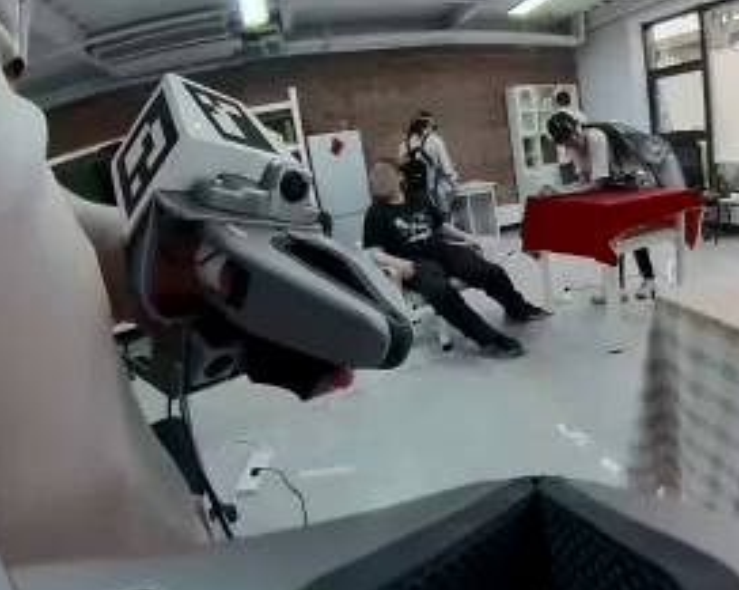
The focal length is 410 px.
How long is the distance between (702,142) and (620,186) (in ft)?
9.00

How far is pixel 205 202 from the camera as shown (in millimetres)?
213

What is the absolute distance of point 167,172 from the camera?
198 millimetres

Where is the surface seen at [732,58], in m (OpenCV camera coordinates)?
(3.451, -2.542, 2.690)

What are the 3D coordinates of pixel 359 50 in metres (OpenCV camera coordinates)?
(-0.276, -2.813, 4.576)

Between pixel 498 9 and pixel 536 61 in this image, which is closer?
pixel 498 9

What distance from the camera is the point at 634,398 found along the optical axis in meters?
1.47

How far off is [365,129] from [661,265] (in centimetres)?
373.1

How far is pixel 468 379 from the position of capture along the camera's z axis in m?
2.05

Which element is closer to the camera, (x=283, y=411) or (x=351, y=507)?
(x=351, y=507)

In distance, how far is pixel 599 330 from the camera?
2102 mm

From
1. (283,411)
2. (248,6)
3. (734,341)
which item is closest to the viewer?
(734,341)

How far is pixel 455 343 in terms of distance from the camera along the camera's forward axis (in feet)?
8.11

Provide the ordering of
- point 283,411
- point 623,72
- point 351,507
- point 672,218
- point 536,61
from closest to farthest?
point 351,507, point 672,218, point 283,411, point 623,72, point 536,61

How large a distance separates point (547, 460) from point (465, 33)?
16.213 feet

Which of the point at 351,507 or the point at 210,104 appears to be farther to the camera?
the point at 351,507

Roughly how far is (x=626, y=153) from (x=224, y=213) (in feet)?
7.33

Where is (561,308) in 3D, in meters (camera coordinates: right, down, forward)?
(1.245, 0.098, 2.526)

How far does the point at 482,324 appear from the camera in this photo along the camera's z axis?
2221 millimetres

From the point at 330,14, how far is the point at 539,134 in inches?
116.00

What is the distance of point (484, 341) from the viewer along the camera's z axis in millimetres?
2227

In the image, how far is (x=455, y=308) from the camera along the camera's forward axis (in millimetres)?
2233

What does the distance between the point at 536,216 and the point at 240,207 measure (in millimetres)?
2185
